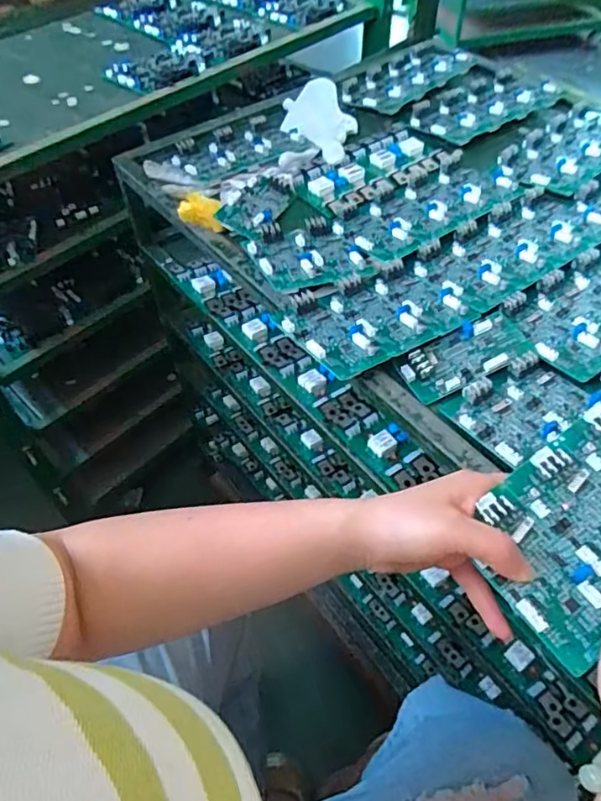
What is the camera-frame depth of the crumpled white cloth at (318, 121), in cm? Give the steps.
Edge pixels: (284, 100), (345, 142)
Actual size across the view: about 9.1 cm
Size in pixels = sqrt((345 - 284)^2 + (142 - 100)^2) = 74 px
Focal length: about 560 px
Distance = focal length * actual size / size in pixels = 560 * 9.1 / 74 = 68.9 cm
